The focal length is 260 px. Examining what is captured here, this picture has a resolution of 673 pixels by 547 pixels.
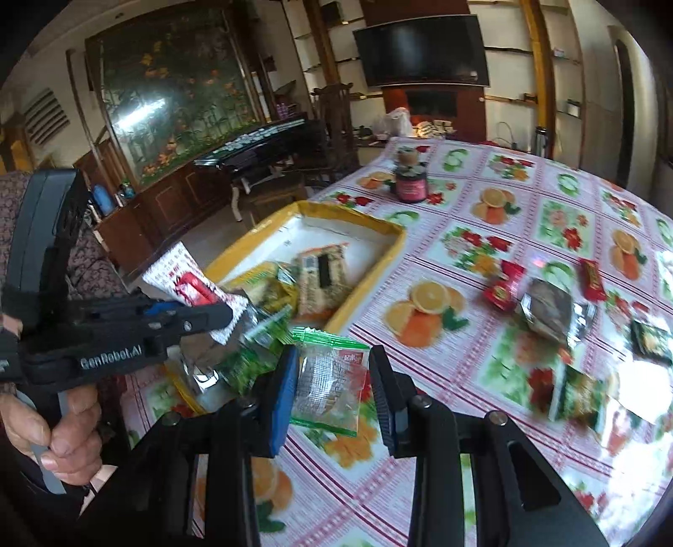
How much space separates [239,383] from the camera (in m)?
0.196

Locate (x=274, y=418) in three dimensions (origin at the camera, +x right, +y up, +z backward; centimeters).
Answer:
(-1.9, -4.2, -7.3)

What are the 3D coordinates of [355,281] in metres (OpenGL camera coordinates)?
(0.026, 0.004, -0.300)

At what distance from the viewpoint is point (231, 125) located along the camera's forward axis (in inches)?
98.63

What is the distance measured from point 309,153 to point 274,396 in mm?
1947

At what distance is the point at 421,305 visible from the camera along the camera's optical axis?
256 millimetres

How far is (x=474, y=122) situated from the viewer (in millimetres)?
1702

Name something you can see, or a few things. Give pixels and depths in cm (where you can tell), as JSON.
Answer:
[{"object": "silver foil pack", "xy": [551, 314], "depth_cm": 17.5}, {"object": "green packet", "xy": [583, 394]}, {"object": "fruit-and-flower tablecloth", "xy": [475, 248], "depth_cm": 29.5}, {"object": "red candy", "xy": [503, 286], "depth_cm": 22.4}, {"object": "pink label", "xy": [412, 186], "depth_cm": 38.5}, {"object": "small red bar", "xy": [591, 280]}]

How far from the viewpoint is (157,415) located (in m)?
0.204

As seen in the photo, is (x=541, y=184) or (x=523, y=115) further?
(x=523, y=115)

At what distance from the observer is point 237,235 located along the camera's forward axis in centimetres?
209.9

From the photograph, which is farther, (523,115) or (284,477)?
(523,115)

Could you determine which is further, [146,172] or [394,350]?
[146,172]

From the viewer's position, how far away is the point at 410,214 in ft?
1.259

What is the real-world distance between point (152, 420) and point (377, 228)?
0.356 meters

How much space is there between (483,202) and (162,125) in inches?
119.63

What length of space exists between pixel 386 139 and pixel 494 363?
7.977 feet

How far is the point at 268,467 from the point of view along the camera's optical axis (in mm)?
166
